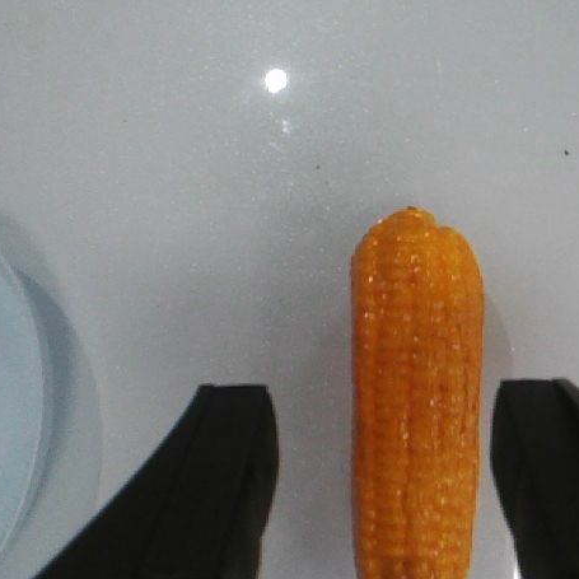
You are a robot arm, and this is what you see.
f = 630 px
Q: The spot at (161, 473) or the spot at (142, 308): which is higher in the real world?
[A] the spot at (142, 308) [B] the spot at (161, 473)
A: [B]
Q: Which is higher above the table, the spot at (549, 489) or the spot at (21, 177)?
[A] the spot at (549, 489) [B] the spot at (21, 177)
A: [A]
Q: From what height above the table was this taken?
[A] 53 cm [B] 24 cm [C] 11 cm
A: [B]
